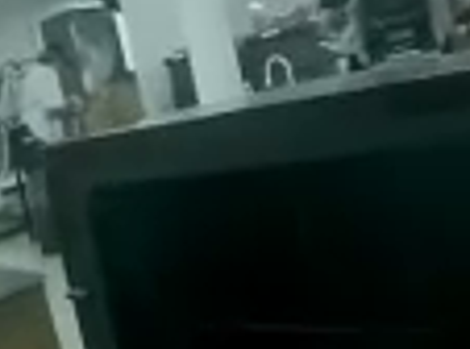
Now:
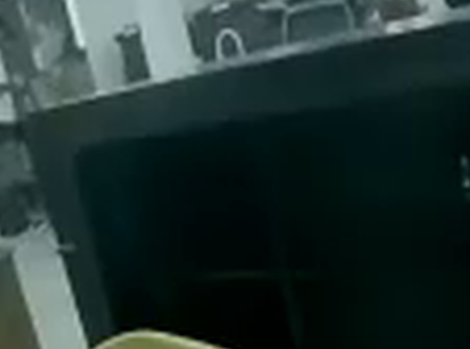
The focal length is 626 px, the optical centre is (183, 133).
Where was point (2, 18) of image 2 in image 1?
[54, 39]
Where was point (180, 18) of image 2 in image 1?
[230, 44]
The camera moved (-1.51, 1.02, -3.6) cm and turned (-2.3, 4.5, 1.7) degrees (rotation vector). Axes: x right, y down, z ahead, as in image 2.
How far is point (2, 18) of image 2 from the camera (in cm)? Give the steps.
In image 1: (54, 39)
Lens distortion: too large to triangulate
Estimated depth ≈ 486.2 cm
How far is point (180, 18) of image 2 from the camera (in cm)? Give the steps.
In image 1: (230, 44)
Lens distortion: small
With the camera's turn undone = (230, 44) rotated by (2.3, -4.5, -1.7) degrees = (178, 18)
Parallax in x = 178 - 180 = -2 px, too small to triangulate
Estimated depth ≈ 426.2 cm
